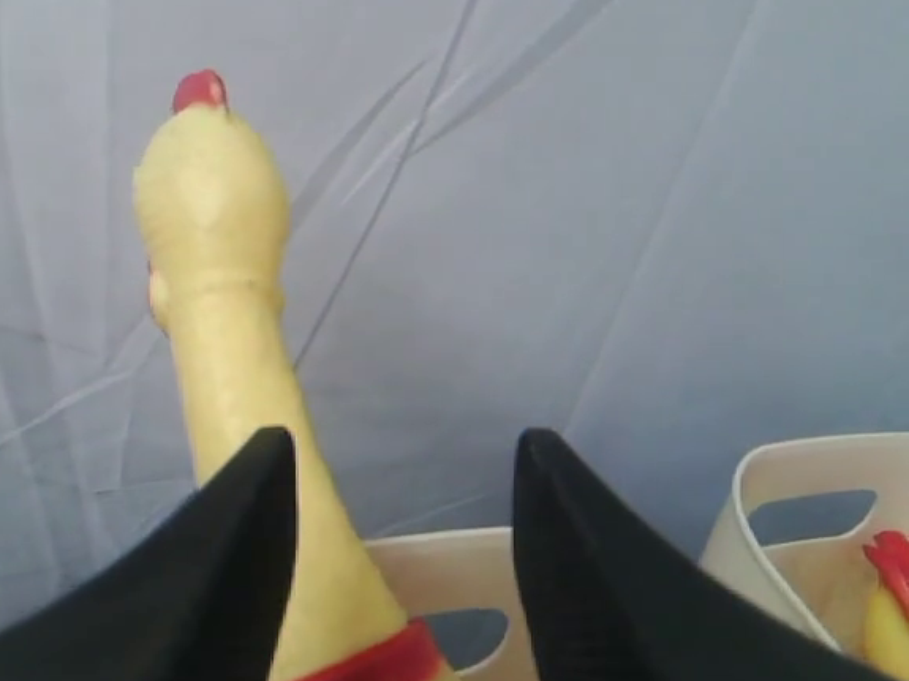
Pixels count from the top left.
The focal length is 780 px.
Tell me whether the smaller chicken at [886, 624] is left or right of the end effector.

Right

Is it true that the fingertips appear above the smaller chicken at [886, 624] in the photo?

Yes

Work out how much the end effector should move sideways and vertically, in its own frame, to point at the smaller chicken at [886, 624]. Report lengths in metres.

0.180 m to the right / 0.155 m down

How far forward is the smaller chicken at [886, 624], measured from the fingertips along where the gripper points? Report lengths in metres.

0.128 m

